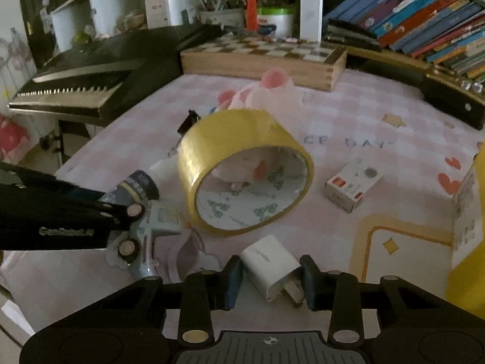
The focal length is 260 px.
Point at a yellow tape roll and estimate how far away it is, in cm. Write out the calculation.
Location: (223, 134)
Edge pixels: (184, 190), (301, 145)
Apparent span = √((301 - 184)² + (190 - 145)²) = 125 px
Physical span ≈ 7.5 cm
Depth = focal length · physical span / apparent span = 260 · 7.5 / 125 = 15.6 cm
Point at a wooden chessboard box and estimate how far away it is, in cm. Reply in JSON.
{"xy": [314, 64], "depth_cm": 34.2}
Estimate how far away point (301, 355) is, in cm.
4.7
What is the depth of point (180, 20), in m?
0.586
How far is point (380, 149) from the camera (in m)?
0.266
